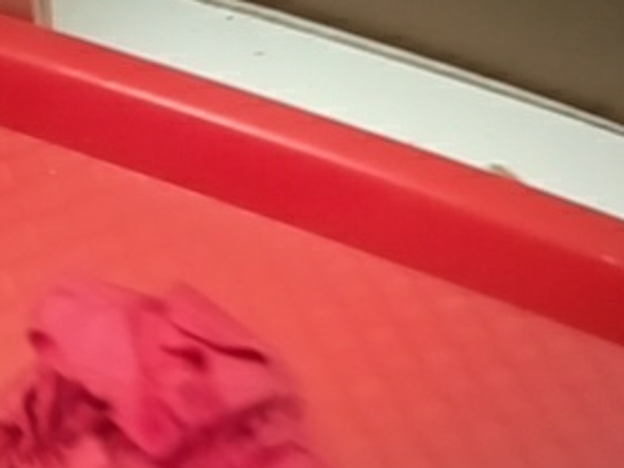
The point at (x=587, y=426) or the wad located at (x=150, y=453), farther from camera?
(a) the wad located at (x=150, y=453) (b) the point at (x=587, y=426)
b
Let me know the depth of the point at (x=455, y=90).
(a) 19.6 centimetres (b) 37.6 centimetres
a
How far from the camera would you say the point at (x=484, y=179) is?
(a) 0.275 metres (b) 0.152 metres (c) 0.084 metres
b
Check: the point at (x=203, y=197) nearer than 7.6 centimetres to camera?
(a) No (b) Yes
a
